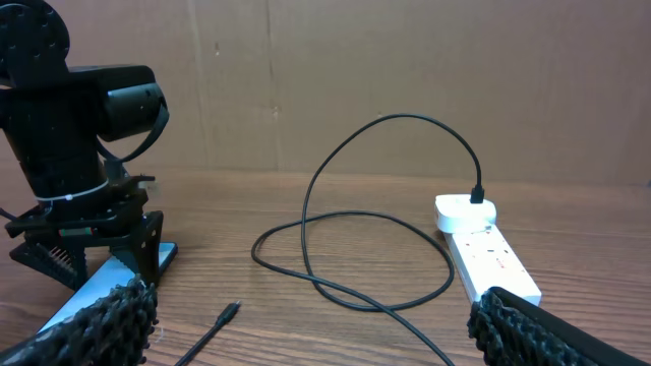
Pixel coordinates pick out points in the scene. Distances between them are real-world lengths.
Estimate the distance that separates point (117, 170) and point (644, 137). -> 75.6 cm
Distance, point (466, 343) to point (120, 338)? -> 29.4 cm
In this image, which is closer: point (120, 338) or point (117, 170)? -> point (120, 338)
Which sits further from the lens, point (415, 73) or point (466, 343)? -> point (415, 73)
